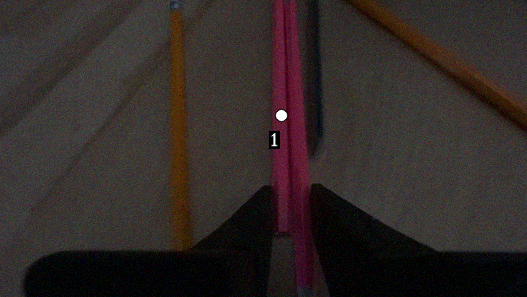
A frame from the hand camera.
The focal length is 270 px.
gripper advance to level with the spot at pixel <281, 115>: 25 mm
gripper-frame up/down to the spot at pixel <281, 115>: up by 27 mm
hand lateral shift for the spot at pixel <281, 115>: left by 3 mm
